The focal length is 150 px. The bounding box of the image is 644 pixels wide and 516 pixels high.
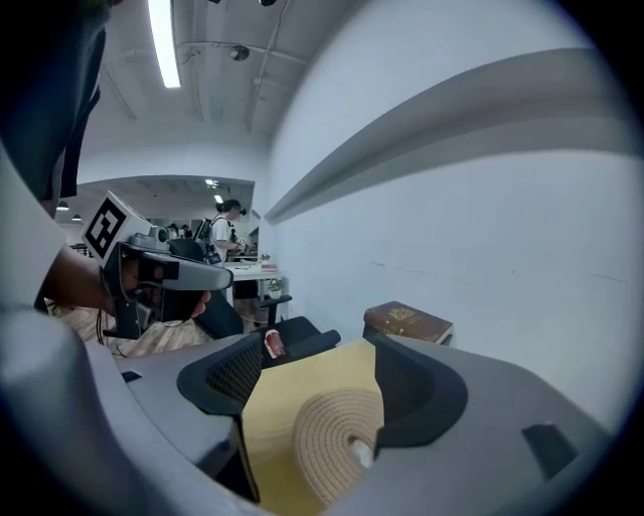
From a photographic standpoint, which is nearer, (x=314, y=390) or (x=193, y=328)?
(x=314, y=390)

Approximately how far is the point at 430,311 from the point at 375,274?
25.7 cm

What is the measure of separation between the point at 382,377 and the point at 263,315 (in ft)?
7.002

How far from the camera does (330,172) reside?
0.811m

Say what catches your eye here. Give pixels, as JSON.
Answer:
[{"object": "lid", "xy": [332, 432]}]

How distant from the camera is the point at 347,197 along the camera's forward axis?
0.766 metres

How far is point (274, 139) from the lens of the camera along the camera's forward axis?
75.98 inches

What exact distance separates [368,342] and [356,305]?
10.23 inches

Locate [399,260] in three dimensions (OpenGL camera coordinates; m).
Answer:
(0.285, 0.003, -0.518)

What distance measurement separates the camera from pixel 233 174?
6.761 feet

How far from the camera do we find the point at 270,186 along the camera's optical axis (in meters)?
1.878

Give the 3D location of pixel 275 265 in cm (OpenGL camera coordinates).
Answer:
(-47.9, -4.5, -157.8)

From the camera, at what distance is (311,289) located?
1.136m

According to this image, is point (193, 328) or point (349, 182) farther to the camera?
point (193, 328)

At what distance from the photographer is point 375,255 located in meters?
0.616

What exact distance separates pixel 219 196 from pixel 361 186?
4.444 m

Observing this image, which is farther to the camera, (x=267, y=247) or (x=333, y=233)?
(x=267, y=247)

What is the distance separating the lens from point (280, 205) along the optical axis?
157.5 centimetres
